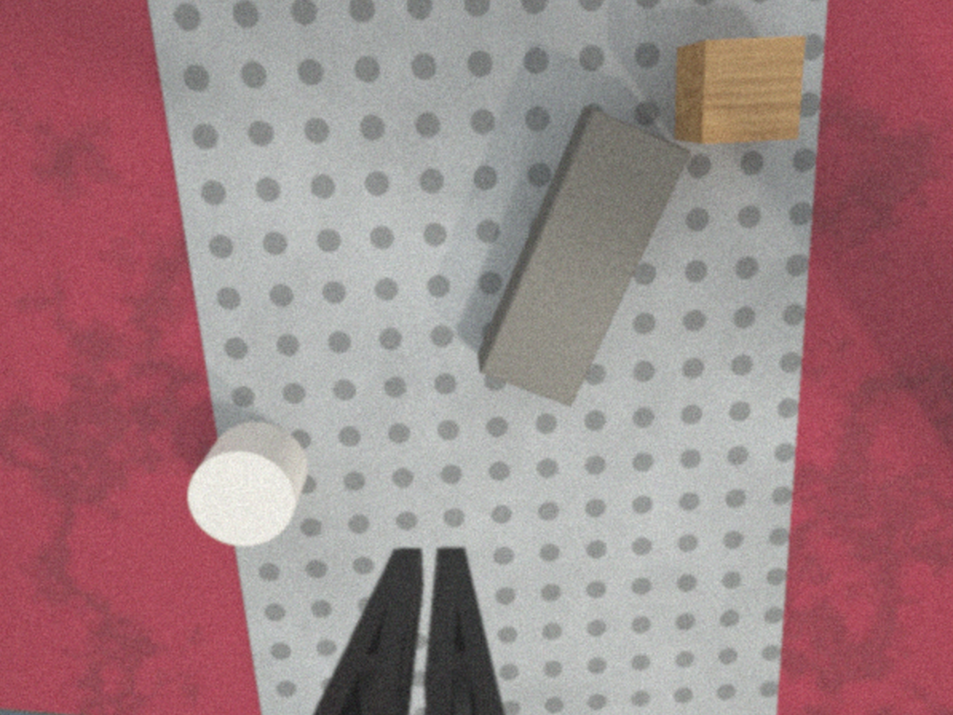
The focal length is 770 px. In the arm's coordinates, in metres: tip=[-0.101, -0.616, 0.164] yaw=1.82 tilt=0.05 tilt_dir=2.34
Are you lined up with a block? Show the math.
Block: pixel (580, 256)
Spot straight below the gripper: (438, 295)
Error right in the picture ≈ 0.052 m
Error up in the picture ≈ 0.019 m
Picture right, in the arm's axes = (cos(yaw), sin(yaw)) = (cos(1.82), sin(1.82)) = (-0.247, 0.969)
Picture up, in the arm's axes = (-sin(yaw), cos(yaw)) = (-0.969, -0.247)
Move = error right · picture right + error up · picture up = 0.052 · (-0.247, 0.969) + 0.019 · (-0.969, -0.247) = (-0.031, 0.046) m
New position = tip + move = (-0.101, -0.616) + (-0.031, 0.046) = (-0.132, -0.570) m
Distance to move = √((-0.031)² + 0.046²) = 0.055 m
Lined up (within 0.02 m)? 0.055 ≥ 0.02, so no
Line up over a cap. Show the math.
Cap: pixel (248, 484)
Spot straight below the gripper: (438, 295)
Error right in the picture ≈ -0.075 m
Error up in the picture ≈ -0.064 m
Picture right, in the arm's axes = (cos(yaw), sin(yaw)) = (cos(1.82), sin(1.82)) = (-0.247, 0.969)
Picture up, in the arm's axes = (-sin(yaw), cos(yaw)) = (-0.969, -0.247)
Move = error right · picture right + error up · picture up = -0.075 · (-0.247, 0.969) + (-0.064) · (-0.969, -0.247) = (0.081, -0.057) m
New position = tip + move = (-0.101, -0.616) + (0.081, -0.057) = (-0.020, -0.673) m
Distance to move = √(0.081² + (-0.057)²) = 0.099 m
Already lined up (within 0.02 m)? 0.099 ≥ 0.02, so no
